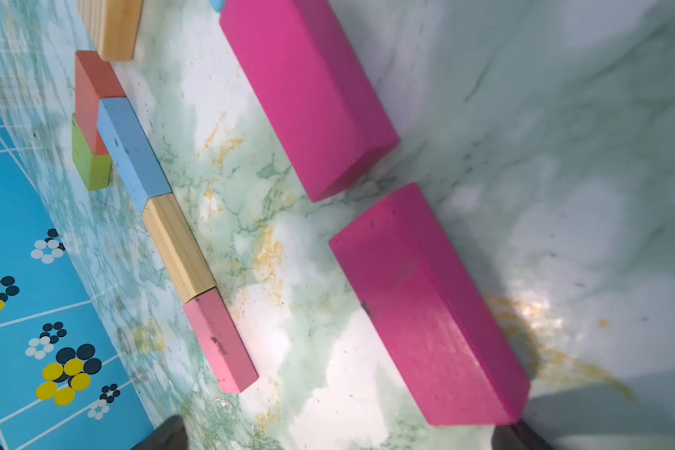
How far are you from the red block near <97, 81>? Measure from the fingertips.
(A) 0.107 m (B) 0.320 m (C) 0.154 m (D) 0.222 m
(D)
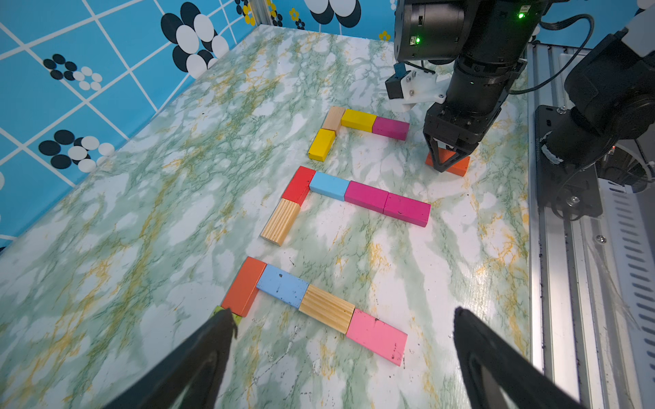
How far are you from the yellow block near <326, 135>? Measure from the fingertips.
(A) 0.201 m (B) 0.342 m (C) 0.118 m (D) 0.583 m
(B)
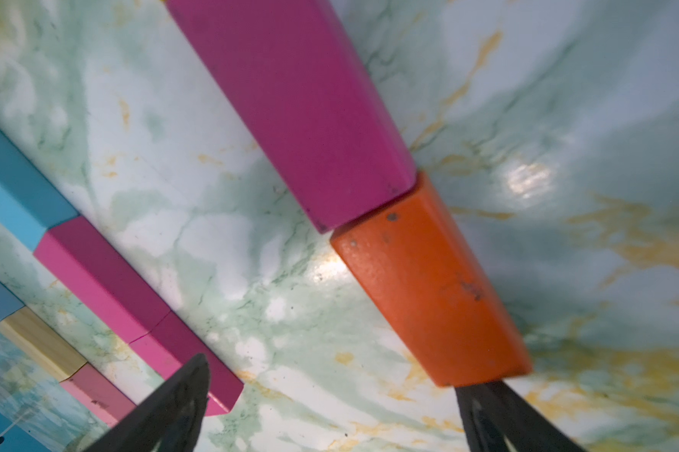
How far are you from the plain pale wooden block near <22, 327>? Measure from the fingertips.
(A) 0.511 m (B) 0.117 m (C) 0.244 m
(C)
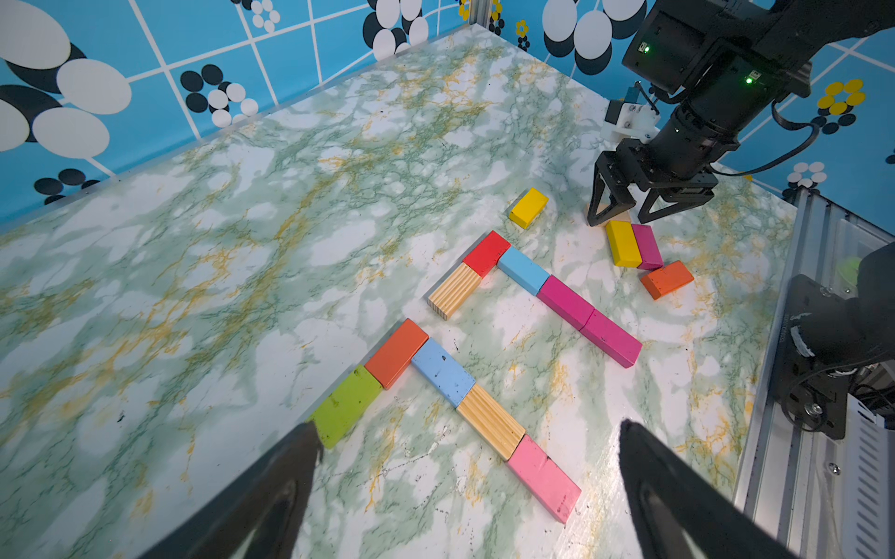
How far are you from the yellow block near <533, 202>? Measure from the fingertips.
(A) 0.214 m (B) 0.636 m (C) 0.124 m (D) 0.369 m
(D)
